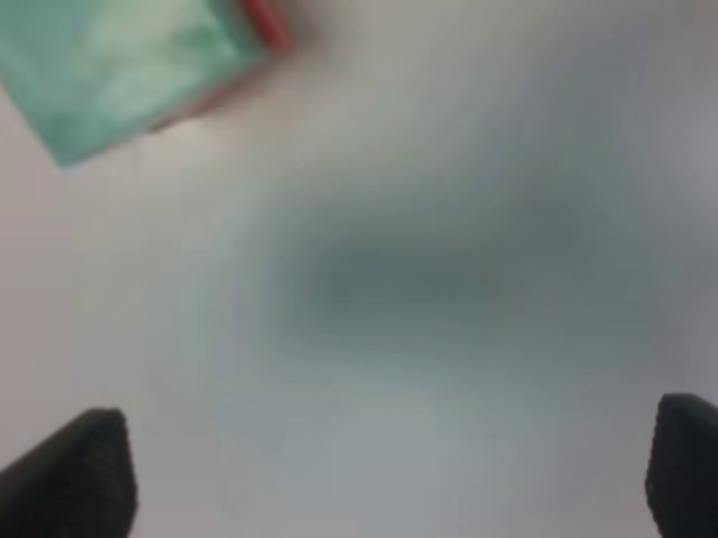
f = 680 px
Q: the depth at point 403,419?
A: 22.9 cm
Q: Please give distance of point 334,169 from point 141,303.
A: 7.3 cm
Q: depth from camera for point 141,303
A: 21.2 cm
